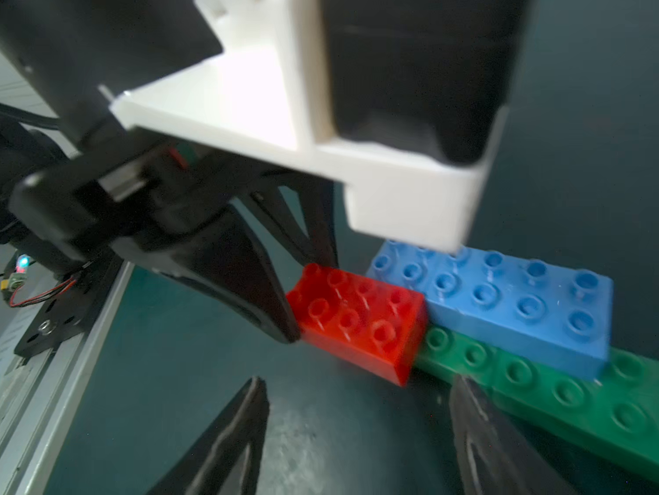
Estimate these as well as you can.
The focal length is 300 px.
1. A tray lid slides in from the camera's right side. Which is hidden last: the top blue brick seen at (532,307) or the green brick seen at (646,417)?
the top blue brick
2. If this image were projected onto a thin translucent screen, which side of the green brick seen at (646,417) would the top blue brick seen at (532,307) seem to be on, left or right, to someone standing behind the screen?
right
